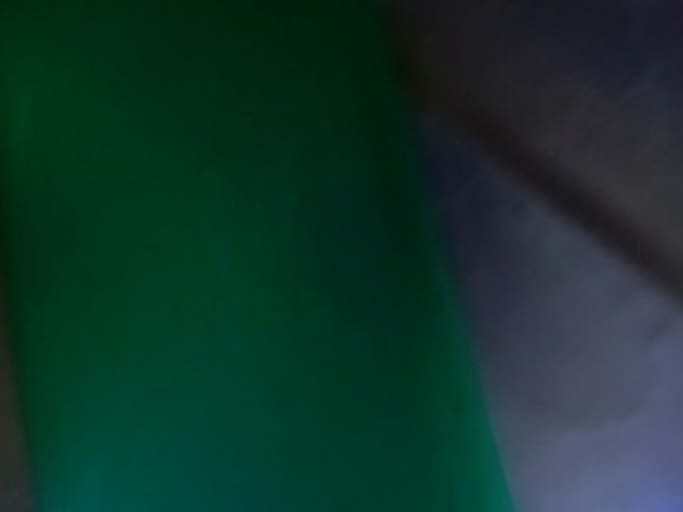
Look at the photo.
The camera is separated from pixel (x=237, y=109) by 0.07m.
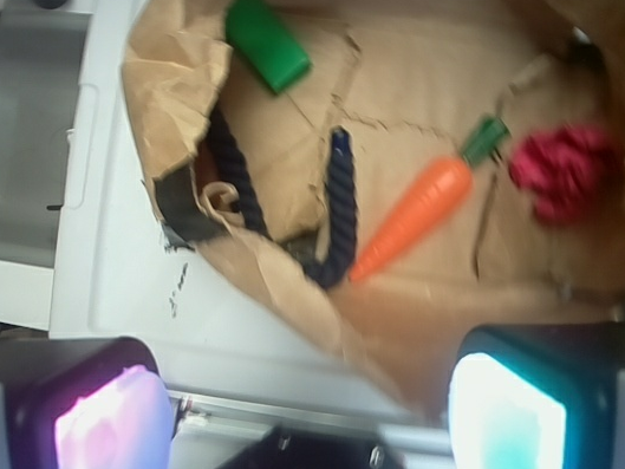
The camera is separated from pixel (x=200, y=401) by 0.26m.
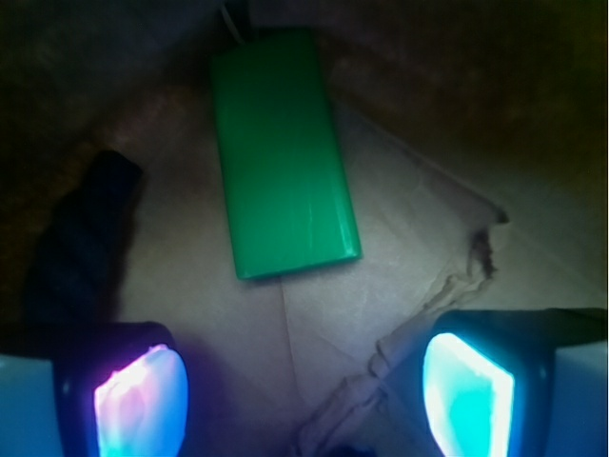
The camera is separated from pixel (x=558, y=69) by 0.07m.
